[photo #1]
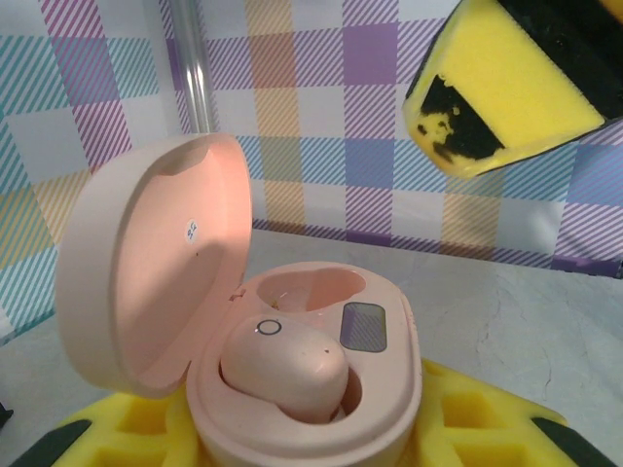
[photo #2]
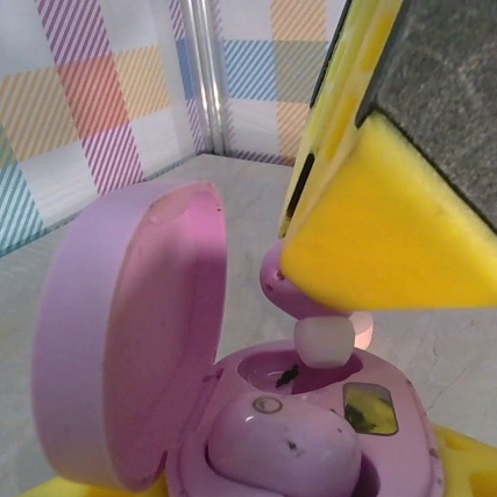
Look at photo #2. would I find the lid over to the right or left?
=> left
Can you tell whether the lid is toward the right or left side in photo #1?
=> left
